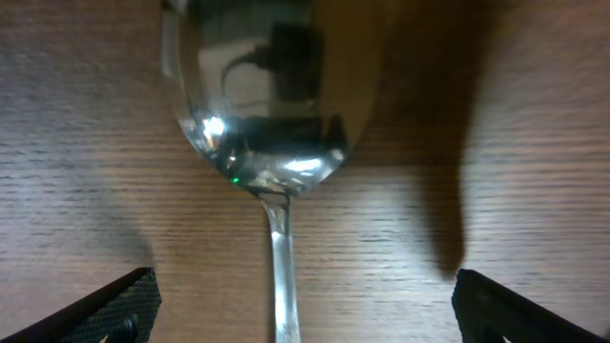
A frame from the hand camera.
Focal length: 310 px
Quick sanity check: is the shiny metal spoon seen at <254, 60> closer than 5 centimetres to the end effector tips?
No.
